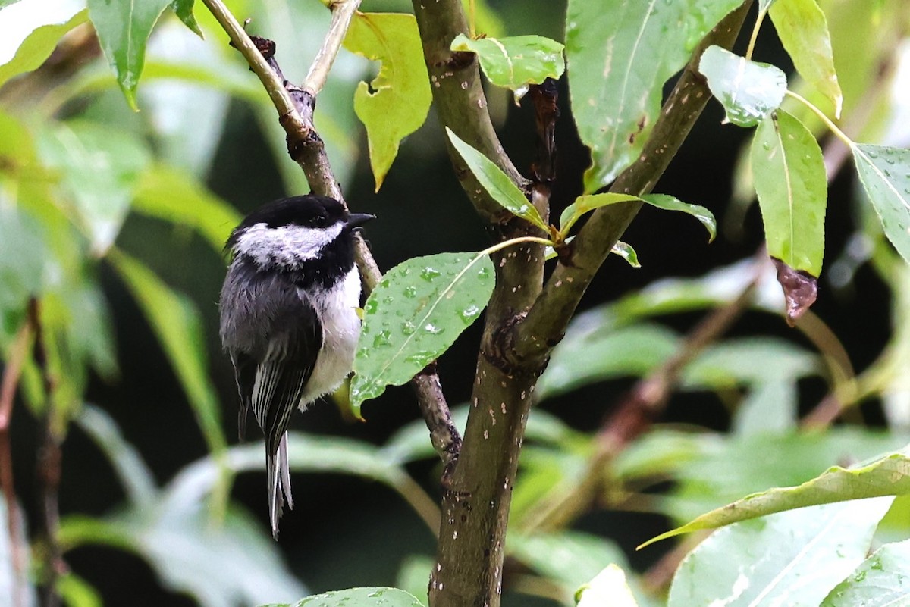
Query: Would you mind estimating how wide the black-capped chickadee is?
Result: 5.4 cm
Query: The green leaf located at (176, 341) to the black-capped chickadee located at (288, 317), how far?
Result: 4.6 cm
